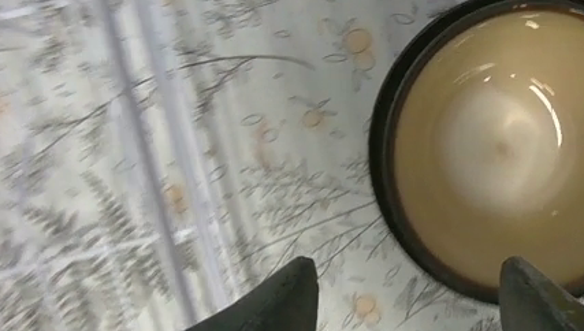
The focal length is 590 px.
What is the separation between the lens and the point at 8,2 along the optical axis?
30.9 centimetres

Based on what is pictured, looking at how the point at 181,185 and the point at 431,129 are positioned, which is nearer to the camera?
the point at 431,129

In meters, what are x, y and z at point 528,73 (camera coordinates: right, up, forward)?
(0.099, 0.039, 0.237)

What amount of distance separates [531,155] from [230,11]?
15.7cm

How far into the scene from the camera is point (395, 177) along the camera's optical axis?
0.716ft

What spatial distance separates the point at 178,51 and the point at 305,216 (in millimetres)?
99

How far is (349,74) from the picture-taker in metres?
0.286

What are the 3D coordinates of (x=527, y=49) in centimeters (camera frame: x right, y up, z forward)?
(9.2, 4.6, 22.1)

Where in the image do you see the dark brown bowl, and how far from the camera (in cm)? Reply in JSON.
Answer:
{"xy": [536, 141], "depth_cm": 26.2}

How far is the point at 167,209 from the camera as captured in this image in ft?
1.010

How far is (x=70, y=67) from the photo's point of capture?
308 mm

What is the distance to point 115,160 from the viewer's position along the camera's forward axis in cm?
30.9

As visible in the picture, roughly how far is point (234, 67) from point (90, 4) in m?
0.072

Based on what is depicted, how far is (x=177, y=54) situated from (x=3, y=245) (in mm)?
130

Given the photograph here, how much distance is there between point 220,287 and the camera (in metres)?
0.308

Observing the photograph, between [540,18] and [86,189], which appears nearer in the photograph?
[540,18]

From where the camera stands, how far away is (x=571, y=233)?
23.1cm

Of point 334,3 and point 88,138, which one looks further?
point 88,138
